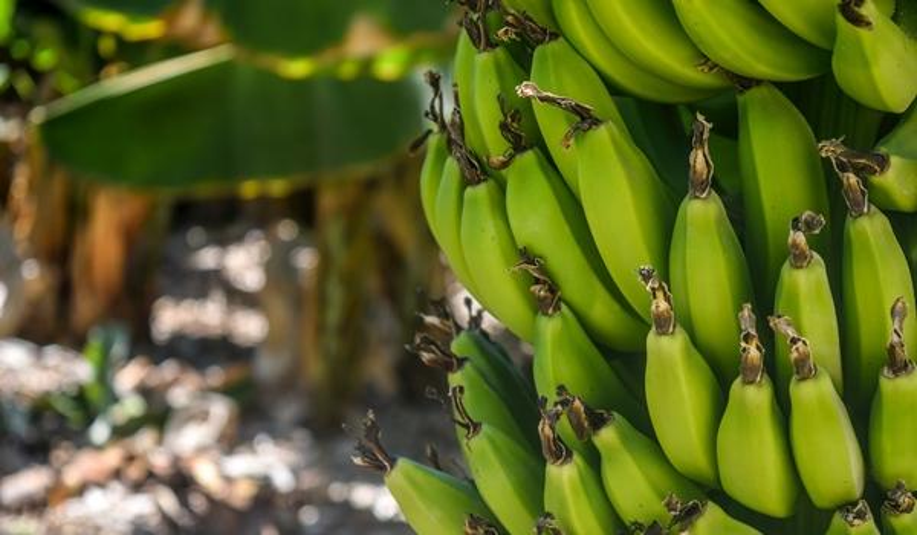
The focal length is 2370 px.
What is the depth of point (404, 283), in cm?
339.9
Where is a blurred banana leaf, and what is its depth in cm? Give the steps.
Pixel: (228, 123)
Endpoints: (38, 129), (417, 116)
Apparent span = sqrt((417 - 38)**2 + (129 - 116)**2) = 379 px
True span ~ 46.0 cm
Depth = focal length * true span / apparent span = 2370 * 46.0 / 379 = 287.7 cm
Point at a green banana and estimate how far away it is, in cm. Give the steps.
Pixel: (706, 263)
Endpoints: (697, 116), (722, 382)
Apparent span = sqrt((722 - 697)**2 + (382 - 116)**2) = 267 px
True span ~ 12.8 cm
Depth = focal length * true span / apparent span = 2370 * 12.8 / 267 = 113.6 cm
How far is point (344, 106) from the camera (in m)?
2.83
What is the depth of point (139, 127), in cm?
288.4
